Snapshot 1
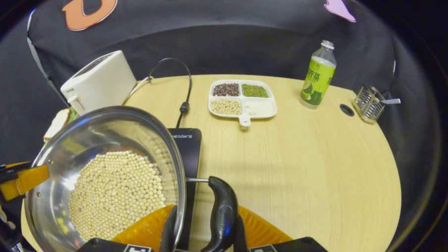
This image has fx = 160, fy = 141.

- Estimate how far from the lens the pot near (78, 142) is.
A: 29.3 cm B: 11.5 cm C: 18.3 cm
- C
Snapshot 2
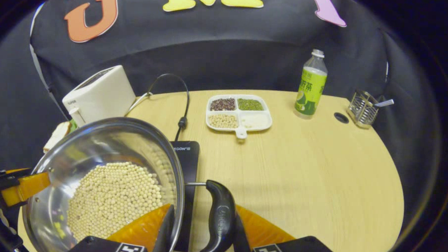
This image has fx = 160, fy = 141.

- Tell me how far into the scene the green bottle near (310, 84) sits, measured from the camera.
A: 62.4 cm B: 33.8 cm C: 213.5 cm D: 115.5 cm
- B
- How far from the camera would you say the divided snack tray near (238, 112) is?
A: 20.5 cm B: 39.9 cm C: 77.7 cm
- B
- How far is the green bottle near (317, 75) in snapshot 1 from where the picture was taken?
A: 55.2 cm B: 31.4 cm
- B
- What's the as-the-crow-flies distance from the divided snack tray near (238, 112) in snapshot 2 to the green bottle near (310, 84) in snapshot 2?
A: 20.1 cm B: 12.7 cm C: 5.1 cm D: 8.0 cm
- A
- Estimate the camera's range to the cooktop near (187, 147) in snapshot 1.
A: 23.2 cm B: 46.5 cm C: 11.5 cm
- A
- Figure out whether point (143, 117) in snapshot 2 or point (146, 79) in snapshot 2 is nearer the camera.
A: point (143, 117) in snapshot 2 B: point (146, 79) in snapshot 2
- A
